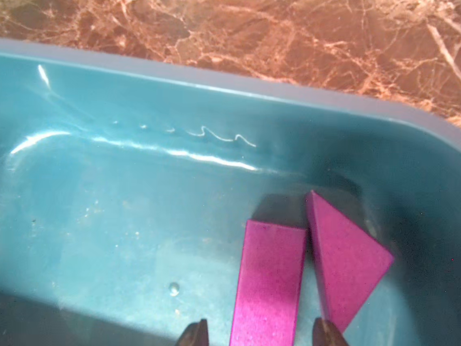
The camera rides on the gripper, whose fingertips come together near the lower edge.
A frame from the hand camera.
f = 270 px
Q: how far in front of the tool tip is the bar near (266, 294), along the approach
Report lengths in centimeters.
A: 2.1 centimeters
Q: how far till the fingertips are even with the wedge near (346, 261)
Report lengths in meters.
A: 0.022 meters
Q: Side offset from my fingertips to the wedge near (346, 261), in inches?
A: 1.4 inches right
